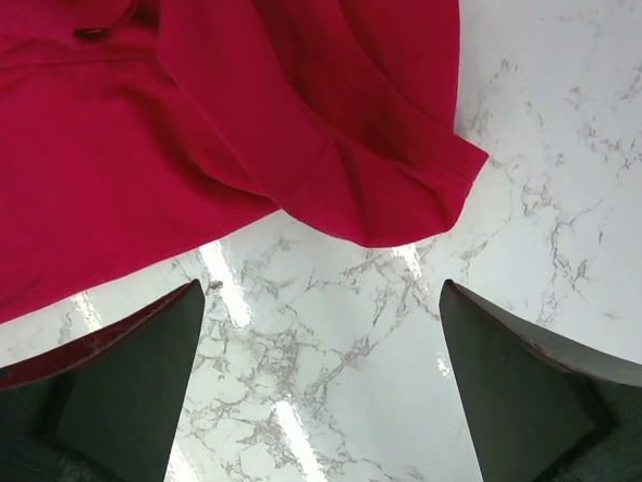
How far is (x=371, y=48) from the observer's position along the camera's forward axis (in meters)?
0.193

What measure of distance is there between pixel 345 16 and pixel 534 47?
0.308 ft

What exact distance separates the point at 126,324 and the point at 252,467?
0.242 meters

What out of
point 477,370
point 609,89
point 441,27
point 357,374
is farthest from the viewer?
point 357,374

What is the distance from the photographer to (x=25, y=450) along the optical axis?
0.209ft

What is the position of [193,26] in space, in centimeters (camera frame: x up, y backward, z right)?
(9.1, -17.9, -5.4)

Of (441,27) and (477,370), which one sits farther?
(441,27)

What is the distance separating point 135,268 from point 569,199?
0.800ft

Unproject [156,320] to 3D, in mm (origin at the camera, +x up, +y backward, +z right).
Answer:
(-21, -111, -43)

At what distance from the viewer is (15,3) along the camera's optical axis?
191 millimetres

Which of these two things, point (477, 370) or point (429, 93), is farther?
point (429, 93)

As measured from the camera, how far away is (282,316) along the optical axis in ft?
0.844

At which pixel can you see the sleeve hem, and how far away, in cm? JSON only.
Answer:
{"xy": [393, 207], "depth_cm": 20.4}

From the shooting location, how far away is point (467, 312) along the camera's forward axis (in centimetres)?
12.4

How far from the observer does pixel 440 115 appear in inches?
7.65

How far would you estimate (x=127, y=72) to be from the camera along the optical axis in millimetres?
201

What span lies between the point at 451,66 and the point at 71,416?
0.627ft

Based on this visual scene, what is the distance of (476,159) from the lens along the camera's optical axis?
0.190 meters
